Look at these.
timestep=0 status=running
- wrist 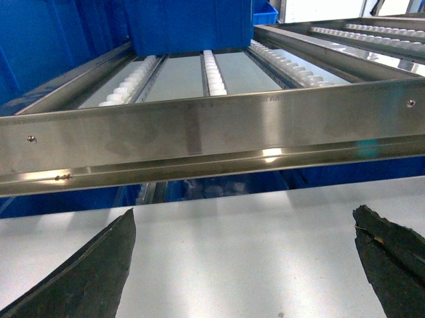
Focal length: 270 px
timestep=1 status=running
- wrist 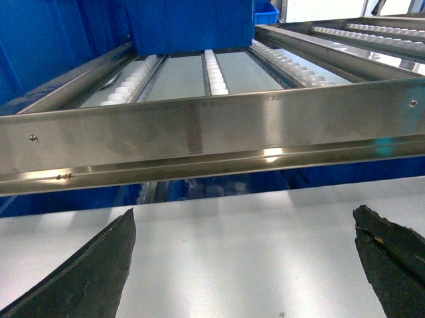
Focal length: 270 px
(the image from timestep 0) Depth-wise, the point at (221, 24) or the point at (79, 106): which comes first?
Looks like the point at (79, 106).
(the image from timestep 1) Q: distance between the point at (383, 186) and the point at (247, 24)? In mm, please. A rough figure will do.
Close to 537 mm.
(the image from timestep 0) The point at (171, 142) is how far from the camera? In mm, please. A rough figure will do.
The depth is 288 mm.
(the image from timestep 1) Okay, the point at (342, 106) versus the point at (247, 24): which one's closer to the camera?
Pretty sure it's the point at (342, 106).
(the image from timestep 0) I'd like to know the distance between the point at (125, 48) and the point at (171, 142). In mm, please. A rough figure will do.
I get 546 mm.
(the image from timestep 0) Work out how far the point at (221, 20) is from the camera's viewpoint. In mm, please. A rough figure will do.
It's about 691 mm away.
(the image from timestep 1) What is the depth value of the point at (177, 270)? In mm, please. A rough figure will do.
Approximately 314 mm.
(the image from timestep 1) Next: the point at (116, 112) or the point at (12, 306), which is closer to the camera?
Should be the point at (12, 306).
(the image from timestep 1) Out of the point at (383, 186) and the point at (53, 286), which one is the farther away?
Looks like the point at (383, 186).
